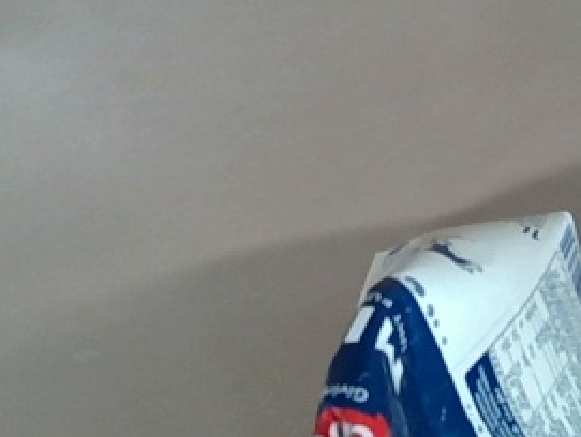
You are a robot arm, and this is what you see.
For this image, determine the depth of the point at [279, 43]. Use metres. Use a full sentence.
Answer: The point at [279, 43] appears at a camera distance of 0.360 metres.
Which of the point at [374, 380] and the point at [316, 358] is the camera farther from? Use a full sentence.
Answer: Out of the point at [374, 380] and the point at [316, 358], the one further from the camera is the point at [316, 358].
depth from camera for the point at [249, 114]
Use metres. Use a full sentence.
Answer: Looking through the camera, the point at [249, 114] is about 0.370 metres away.
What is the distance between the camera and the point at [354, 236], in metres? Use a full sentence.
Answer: The image puts the point at [354, 236] at a depth of 0.375 metres.
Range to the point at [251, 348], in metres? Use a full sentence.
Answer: The estimated depth of the point at [251, 348] from the camera is 0.395 metres.
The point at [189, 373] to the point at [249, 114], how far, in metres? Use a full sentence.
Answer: The segment joining the point at [189, 373] and the point at [249, 114] has a length of 0.127 metres.
